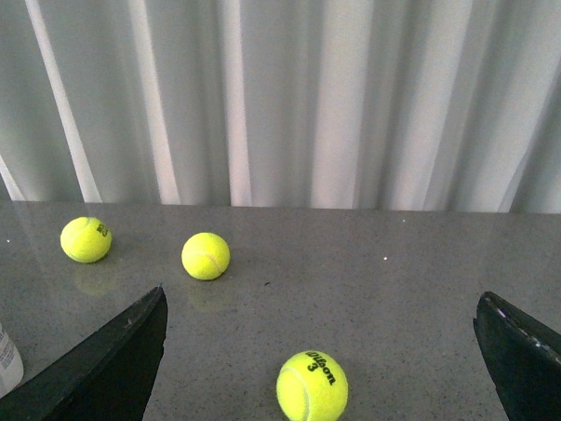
Tell me the distance from the viewpoint to point x=541, y=307.
a. 147mm b. 269mm c. 492mm
Answer:
c
How far does the camera sit from the tennis ball @ x=312, y=388?
a. 174mm b. 51mm c. 94mm d. 321mm
Answer:
d
Where along the depth axis is point x=360, y=272, counting from the camera?
a. 835mm b. 554mm c. 1897mm d. 1258mm
Answer:
b
what is distance between the tennis ball @ x=312, y=388 and point x=268, y=48
a. 320mm b. 503mm
Answer:
b
Give me the depth of point x=437, y=358.
a. 823mm b. 107mm c. 211mm d. 417mm
Answer:
d
depth from camera for point x=429, y=228
a. 150mm b. 665mm c. 405mm d. 247mm
Answer:
b
